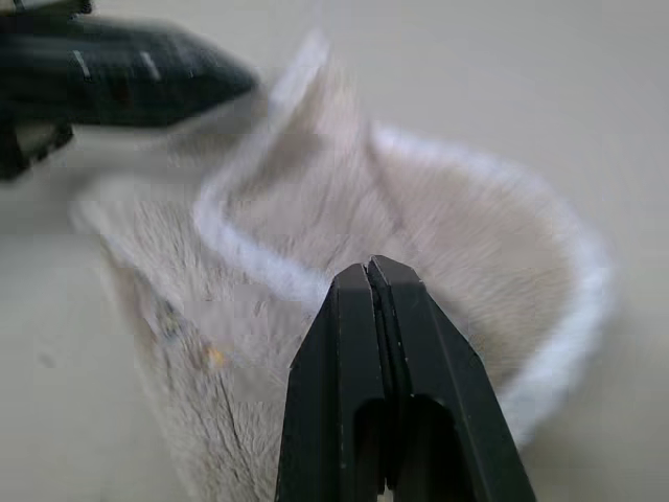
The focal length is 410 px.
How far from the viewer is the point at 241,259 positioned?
115 mm

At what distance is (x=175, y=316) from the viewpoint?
0.11 metres

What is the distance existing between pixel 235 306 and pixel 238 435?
0.03 m

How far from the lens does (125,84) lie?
12.0cm

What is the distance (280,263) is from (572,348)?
74mm

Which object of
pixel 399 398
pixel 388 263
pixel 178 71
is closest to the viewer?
pixel 399 398

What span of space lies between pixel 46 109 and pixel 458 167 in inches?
5.04

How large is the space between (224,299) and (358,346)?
55 millimetres

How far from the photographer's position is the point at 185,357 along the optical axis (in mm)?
103

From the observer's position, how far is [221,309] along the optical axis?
4.23 inches

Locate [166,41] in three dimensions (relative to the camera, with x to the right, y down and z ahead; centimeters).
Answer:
(-4.9, -6.3, 12.2)

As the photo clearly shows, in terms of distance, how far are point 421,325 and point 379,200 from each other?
0.220 ft

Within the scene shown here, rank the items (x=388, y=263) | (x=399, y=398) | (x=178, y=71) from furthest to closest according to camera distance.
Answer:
(x=178, y=71) → (x=388, y=263) → (x=399, y=398)

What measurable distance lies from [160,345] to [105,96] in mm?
75

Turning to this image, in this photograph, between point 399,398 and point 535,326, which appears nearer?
point 399,398

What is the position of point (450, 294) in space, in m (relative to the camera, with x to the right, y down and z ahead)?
(0.031, 0.011, 0.105)

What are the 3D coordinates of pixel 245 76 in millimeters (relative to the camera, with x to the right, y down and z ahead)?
(-27, -56, 132)

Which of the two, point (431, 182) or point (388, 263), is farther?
point (431, 182)

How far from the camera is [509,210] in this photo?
124mm

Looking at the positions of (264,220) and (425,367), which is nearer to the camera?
(425,367)

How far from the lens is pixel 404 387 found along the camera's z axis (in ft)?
0.20

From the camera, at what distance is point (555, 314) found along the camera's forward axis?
0.10 metres

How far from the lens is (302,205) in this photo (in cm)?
12.8
